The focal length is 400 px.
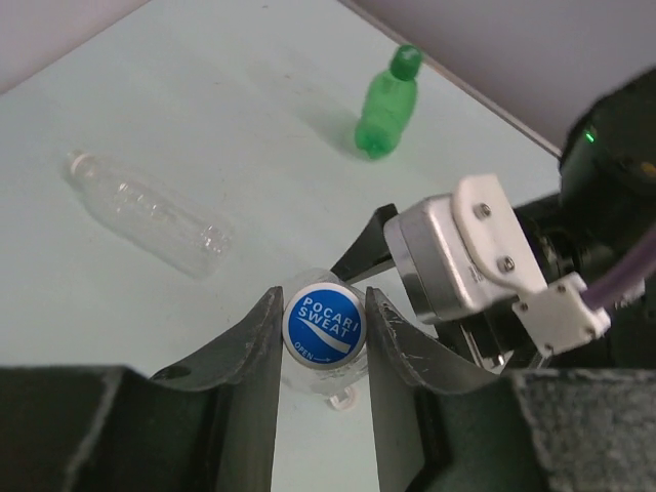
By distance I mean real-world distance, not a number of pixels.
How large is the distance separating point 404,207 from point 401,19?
1.191 ft

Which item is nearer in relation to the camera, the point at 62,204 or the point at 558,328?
the point at 558,328

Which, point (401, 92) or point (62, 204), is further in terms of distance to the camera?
point (62, 204)

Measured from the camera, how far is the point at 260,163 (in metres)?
0.521

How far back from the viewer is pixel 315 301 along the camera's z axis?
134 mm

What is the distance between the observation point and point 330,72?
0.586 m

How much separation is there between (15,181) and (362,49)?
0.498 metres

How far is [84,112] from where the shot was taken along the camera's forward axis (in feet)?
1.686

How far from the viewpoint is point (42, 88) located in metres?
0.517

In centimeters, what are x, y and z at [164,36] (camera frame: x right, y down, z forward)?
(-23.9, -30.5, 56.9)

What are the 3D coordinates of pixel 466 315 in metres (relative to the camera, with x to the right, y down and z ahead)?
(0.045, 0.022, 0.133)

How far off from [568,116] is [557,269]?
1.714ft

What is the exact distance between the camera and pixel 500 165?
22.47 inches

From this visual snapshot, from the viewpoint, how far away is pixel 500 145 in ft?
1.912

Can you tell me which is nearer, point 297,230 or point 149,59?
point 297,230

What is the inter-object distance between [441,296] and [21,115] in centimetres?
59.4

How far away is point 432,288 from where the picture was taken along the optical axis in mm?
138

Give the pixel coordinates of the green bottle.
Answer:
[388, 103]
